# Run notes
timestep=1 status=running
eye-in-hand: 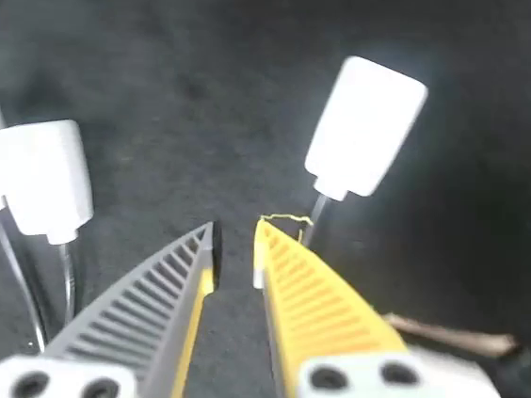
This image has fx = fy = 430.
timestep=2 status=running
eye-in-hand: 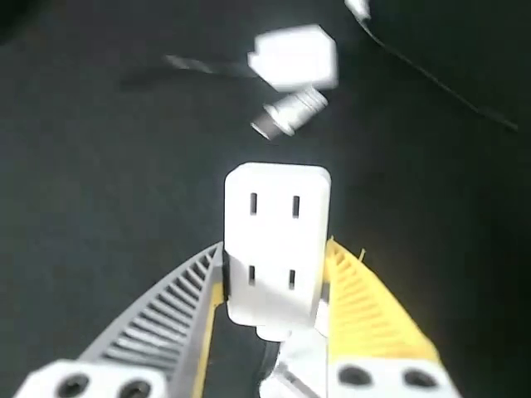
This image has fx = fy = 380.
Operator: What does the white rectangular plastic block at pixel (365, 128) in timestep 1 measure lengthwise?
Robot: Best guess, 0.060 metres.
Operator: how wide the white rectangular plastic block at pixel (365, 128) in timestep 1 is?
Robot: It's about 0.035 metres across.
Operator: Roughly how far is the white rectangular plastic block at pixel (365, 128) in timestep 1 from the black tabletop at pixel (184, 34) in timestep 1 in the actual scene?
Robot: I get 0.087 metres.
